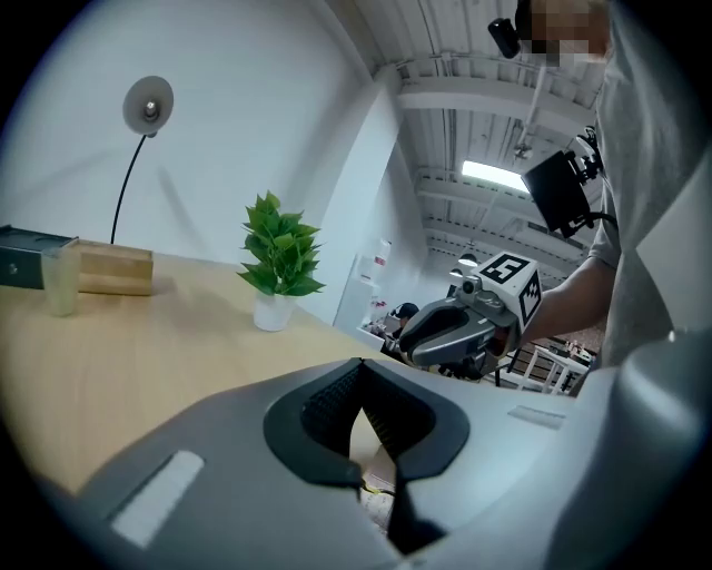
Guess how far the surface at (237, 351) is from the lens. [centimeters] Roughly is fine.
Approximately 24 cm.
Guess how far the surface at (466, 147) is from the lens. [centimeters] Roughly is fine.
Approximately 170 cm.
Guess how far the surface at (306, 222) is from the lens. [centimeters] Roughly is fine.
Approximately 104 cm.
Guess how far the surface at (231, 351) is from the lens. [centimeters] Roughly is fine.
Approximately 23 cm.
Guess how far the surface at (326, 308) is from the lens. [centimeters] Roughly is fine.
Approximately 133 cm.
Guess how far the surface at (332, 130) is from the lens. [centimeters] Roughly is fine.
Approximately 98 cm.
